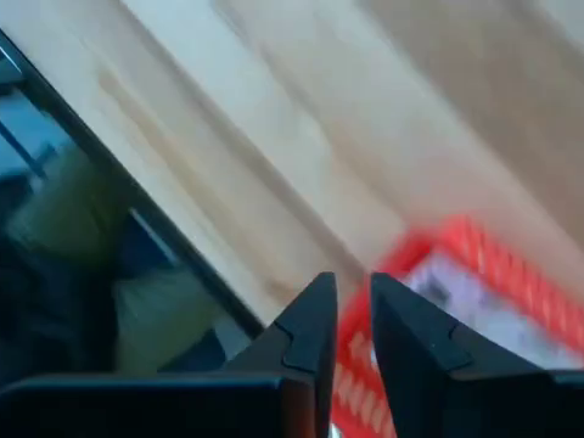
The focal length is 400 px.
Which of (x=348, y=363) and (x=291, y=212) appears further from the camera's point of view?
(x=291, y=212)

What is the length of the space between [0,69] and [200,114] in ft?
0.50

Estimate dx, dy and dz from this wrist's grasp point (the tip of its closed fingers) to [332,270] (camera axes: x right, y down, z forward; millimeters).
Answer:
(6, 11, 123)

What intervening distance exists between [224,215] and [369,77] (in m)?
0.13

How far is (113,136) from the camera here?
0.28 m

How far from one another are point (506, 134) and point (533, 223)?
0.04 meters

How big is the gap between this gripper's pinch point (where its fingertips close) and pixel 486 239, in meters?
0.10

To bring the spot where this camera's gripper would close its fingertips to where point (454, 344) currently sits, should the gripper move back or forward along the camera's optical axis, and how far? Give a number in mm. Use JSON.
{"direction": "back", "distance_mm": 44}

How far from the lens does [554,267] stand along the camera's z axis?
0.545 feet

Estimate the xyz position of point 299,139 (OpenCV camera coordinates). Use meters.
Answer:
(0.005, -0.042, 0.207)

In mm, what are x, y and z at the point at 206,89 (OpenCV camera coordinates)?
(-47, -72, 225)

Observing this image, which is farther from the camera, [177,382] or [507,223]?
[507,223]

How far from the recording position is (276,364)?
0.198ft

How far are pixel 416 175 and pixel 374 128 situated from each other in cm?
3.0

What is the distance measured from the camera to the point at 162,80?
239mm

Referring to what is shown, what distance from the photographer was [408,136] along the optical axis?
0.18 meters

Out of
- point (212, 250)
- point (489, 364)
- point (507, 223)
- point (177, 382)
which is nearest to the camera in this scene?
point (177, 382)

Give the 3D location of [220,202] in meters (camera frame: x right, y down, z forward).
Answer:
(-0.045, -0.010, 0.256)

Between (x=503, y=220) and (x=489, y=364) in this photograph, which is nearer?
(x=489, y=364)

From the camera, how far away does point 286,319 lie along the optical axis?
3.02 inches

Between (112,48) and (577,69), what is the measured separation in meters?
0.25

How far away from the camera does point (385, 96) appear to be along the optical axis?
0.18 meters

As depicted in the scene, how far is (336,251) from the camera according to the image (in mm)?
225

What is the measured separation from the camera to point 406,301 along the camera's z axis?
3.30 inches

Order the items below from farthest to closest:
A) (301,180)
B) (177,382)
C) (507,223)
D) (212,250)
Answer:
(212,250) > (301,180) > (507,223) > (177,382)

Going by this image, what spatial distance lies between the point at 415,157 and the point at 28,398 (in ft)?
0.56

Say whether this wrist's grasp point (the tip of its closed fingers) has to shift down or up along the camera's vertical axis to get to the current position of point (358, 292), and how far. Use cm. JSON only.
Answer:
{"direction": "down", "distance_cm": 2.4}
